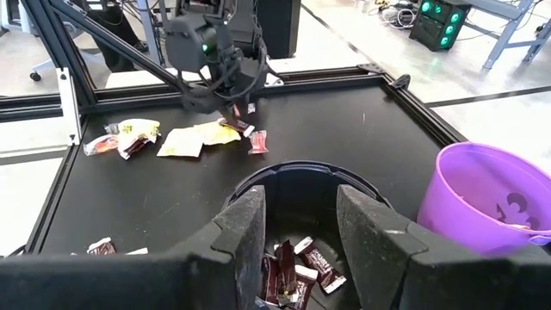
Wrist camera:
Which would the camera see as farther away: point x=52, y=189 or point x=494, y=55?
point x=494, y=55
Checking: how far is point x=415, y=65 from my camera right now, in centimetres? Roughly is fine.
286
What's nearer the camera in this picture, point x=510, y=94 or point x=331, y=46?
point x=510, y=94
Quick one: depth of point x=401, y=285, in centimetres? Roughly is fine.
6
